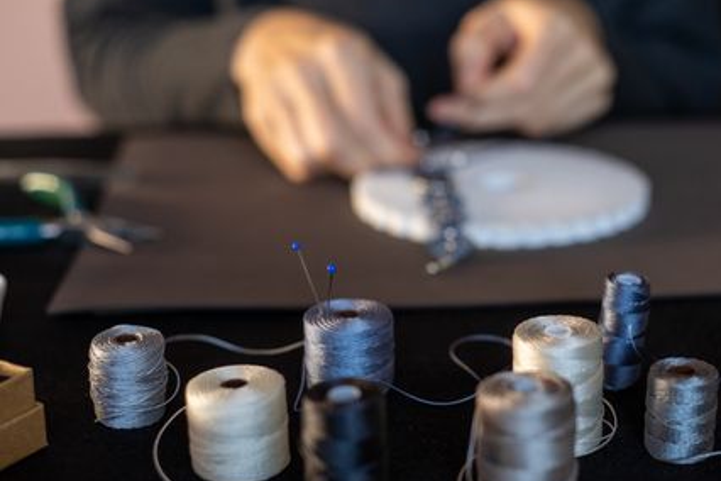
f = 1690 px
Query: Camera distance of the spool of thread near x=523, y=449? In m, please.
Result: That's 0.522 m.
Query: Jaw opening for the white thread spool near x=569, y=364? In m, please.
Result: Roughly 0.029 m.
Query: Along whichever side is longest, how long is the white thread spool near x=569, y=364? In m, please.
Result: Maybe 0.045 m.
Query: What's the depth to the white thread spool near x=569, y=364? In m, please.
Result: 0.562 m from the camera.
